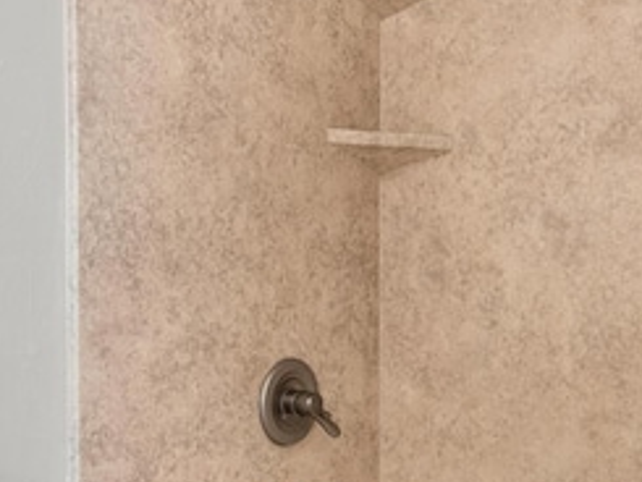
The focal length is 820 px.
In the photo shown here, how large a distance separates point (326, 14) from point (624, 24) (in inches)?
26.9

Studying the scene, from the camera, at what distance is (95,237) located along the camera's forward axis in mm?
1428

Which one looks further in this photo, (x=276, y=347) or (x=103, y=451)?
(x=276, y=347)

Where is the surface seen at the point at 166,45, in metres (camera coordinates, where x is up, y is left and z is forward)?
(0.35, 0.26, 1.56)

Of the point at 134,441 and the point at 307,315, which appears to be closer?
the point at 134,441

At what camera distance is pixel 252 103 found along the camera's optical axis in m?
1.75

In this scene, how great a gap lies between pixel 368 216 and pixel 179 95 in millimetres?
659

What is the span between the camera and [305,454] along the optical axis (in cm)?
186

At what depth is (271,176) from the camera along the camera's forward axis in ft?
5.90

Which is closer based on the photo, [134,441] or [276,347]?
[134,441]

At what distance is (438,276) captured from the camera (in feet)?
6.67

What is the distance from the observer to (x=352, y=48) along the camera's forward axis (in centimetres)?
205

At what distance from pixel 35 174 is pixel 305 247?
665 millimetres

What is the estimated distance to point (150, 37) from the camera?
1.54m

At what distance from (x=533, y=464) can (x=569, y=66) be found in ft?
3.05

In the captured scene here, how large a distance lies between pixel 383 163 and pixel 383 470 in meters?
0.79

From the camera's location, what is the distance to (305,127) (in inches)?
74.7

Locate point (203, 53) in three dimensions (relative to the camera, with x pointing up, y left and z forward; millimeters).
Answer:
(351, 211, 1640)

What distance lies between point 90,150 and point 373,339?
927 mm

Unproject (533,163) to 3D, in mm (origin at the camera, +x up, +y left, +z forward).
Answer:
(181, -499, 1884)

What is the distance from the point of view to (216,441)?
163 centimetres
